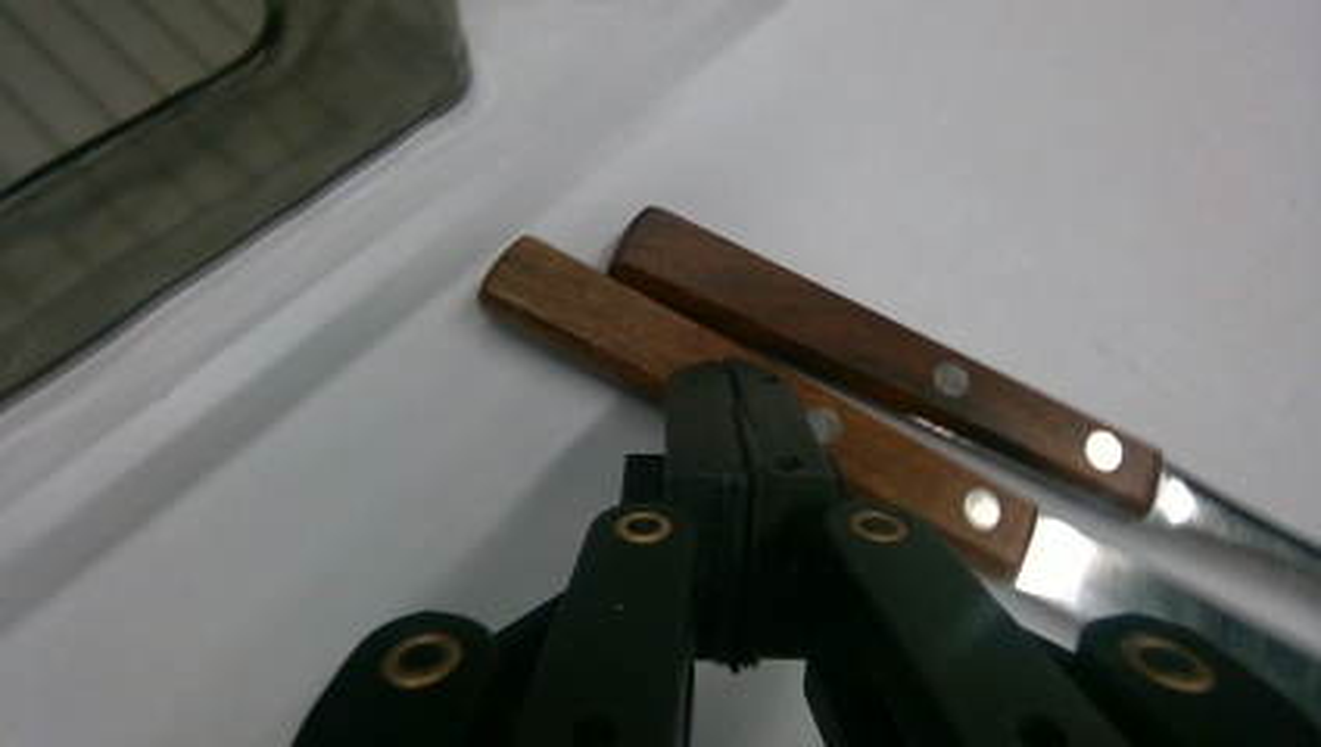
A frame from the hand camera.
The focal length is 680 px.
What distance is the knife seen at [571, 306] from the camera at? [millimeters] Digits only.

113

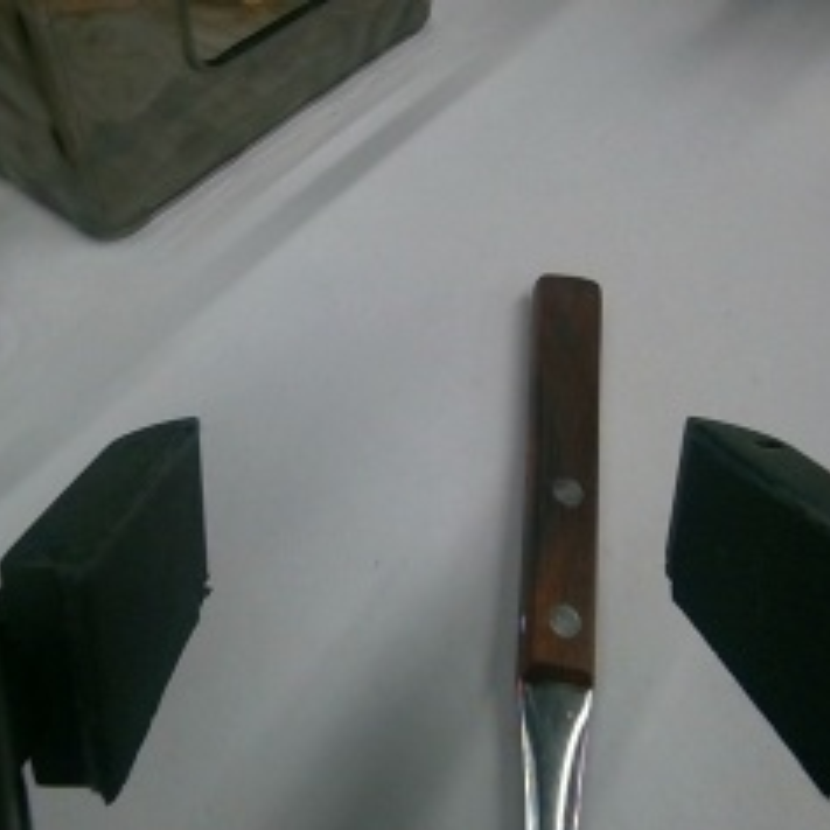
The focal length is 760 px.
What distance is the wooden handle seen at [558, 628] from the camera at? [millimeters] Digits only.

135

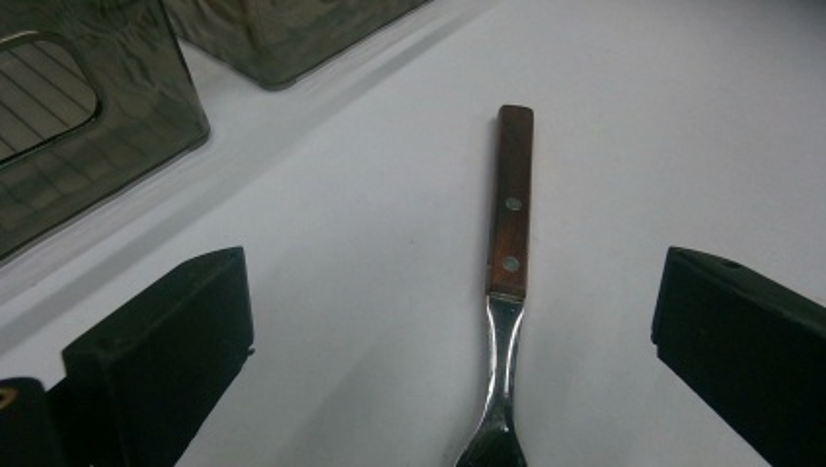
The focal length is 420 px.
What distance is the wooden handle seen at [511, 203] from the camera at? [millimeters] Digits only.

158

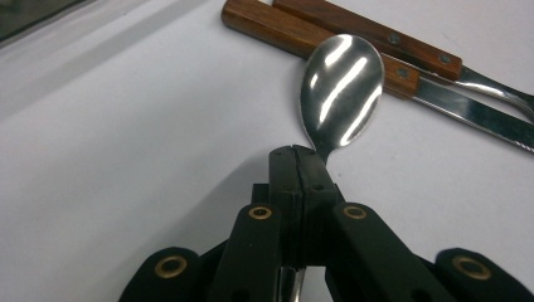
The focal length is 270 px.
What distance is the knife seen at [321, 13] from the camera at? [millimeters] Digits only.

130

